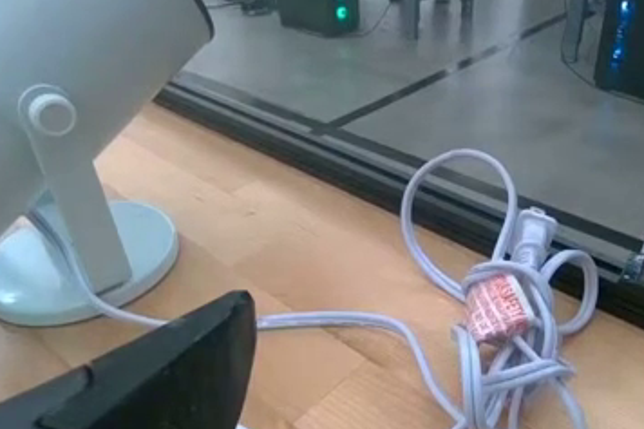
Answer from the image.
* **gripper approach distance the white lamp located at (35, 28):** 15.8 centimetres
* **the white lamp located at (35, 28) offset from gripper (L/R):** left by 16.4 centimetres
* **Image up/down needed from the gripper's centerline for the white lamp located at (35, 28):** up
